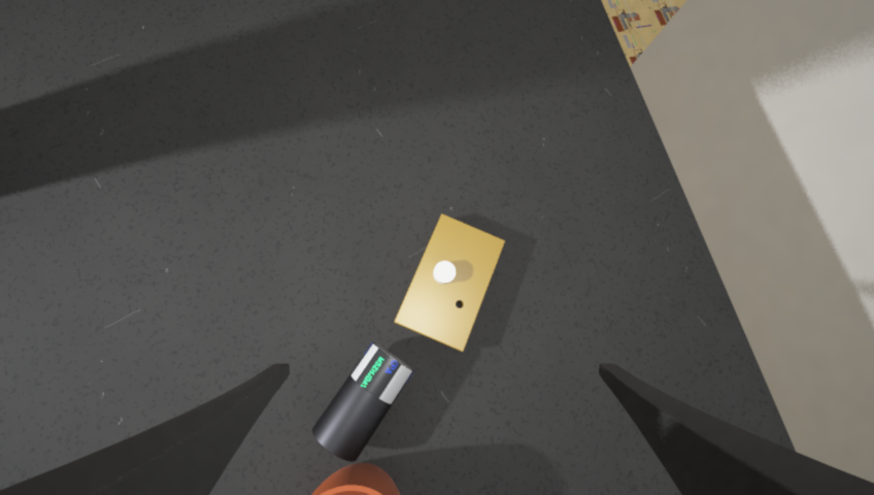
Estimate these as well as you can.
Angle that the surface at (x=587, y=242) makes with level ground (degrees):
0
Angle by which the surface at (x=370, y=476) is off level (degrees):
87
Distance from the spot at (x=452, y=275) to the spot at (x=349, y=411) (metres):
0.10
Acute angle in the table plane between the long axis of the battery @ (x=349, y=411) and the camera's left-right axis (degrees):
56
